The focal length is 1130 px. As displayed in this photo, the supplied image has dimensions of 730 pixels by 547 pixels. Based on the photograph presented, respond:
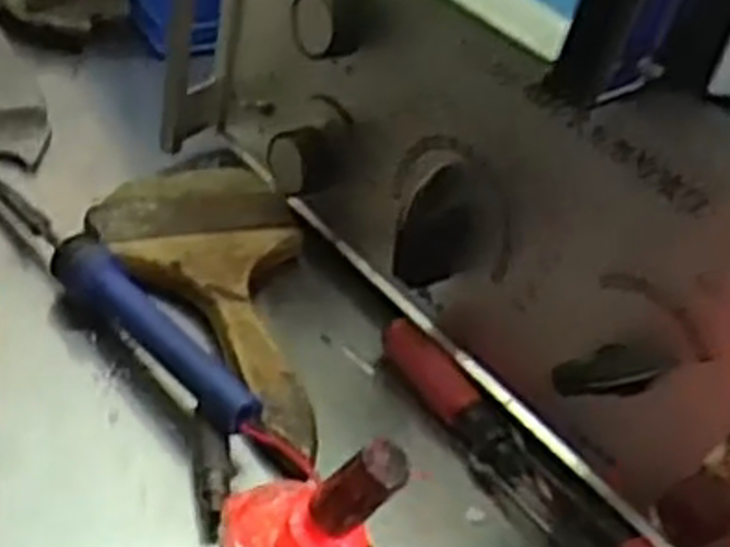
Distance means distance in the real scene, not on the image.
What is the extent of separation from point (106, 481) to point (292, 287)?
0.570 feet

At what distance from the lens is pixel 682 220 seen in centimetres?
39.9

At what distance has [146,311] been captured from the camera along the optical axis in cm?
46.2

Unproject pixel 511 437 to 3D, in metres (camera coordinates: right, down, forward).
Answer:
(0.057, 0.068, 0.481)

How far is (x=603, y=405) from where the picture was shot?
45.0 cm

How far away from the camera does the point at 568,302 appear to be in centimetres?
44.7

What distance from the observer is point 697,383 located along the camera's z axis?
41.3 cm

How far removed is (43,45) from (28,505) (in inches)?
14.42

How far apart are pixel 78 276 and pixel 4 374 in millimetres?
56

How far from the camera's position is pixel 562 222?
1.438 feet

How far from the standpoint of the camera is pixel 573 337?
45.2 centimetres

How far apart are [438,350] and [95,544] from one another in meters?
0.175

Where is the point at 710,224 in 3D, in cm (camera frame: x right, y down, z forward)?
(10.8, -1.5, 39.1)

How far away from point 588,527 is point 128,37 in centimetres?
42.8

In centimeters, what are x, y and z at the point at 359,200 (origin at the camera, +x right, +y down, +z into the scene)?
(-0.5, -3.4, 53.7)

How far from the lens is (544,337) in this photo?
0.462 metres

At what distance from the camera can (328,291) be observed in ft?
1.835

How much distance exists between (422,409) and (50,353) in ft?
0.531
